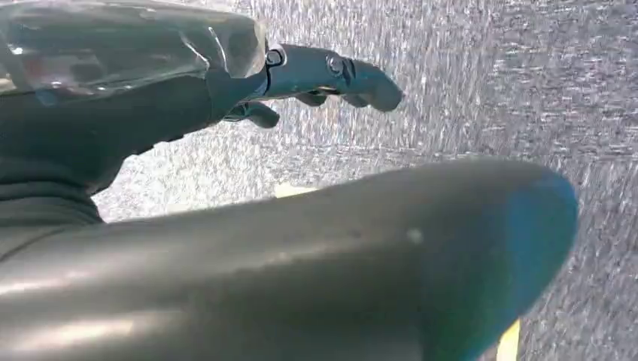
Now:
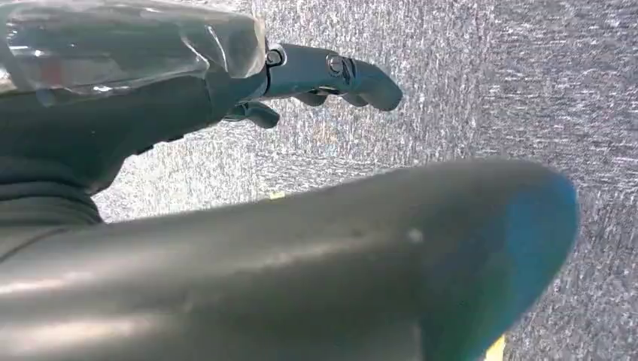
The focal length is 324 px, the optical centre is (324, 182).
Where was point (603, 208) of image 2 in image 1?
[618, 181]
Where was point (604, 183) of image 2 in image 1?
[618, 154]
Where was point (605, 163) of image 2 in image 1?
[617, 133]
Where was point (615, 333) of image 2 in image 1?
[635, 311]
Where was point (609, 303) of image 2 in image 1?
[628, 280]
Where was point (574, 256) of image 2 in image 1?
[588, 233]
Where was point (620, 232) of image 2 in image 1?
[636, 204]
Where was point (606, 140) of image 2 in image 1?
[617, 109]
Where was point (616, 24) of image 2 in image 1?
out of view
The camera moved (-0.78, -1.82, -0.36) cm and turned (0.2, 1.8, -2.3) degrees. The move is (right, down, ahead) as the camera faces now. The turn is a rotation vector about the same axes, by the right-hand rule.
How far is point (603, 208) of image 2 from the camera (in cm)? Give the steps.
In image 1: (618, 181)
Lens distortion: small
With the camera's turn undone = (618, 181) rotated by (-0.2, -1.8, 2.3) degrees = (600, 193)
Disparity in y = 193 - 208 = -15 px
Pixels from centre = 193 - 182 = 11 px
Depth = (focal length * move down - pixels from centre * move ahead) / disparity = (324 * (-1.82) - 11 * (-0.36)) / (-15) = (-589.68 - (-3.96)) / (-15) = -585.72 / (-15) = 39.0 cm
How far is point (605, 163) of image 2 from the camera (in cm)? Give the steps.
In image 1: (617, 133)
Lens distortion: small
With the camera's turn undone = (617, 133) rotated by (-0.2, -1.8, 2.3) degrees = (601, 147)
Disparity in y = 147 - 163 = -16 px
Pixels from centre = 147 - 182 = -35 px
Depth = (focal length * move down - pixels from centre * move ahead) / disparity = (324 * (-1.82) - (-35) * (-0.36)) / (-16) = (-589.68 - 12.6) / (-16) = -602.28 / (-16) = 37.6 cm
